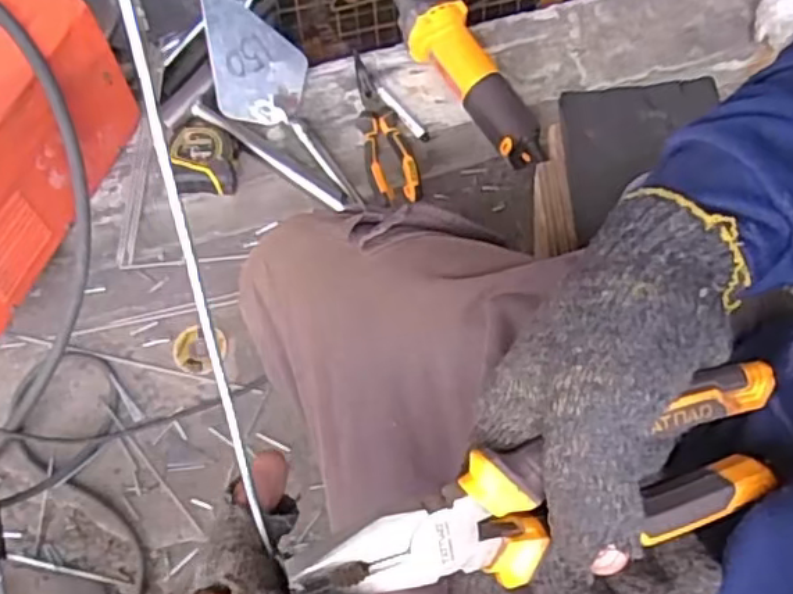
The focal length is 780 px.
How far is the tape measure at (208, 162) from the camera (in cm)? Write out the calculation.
Opposite edges: (199, 119), (199, 193)
Real size ≈ 8.4 cm
Apparent size = 193 − 119 = 74 px
Depth = focal length × real size ÷ apparent size = 780 × 8.4 ÷ 74 = 88.5 cm
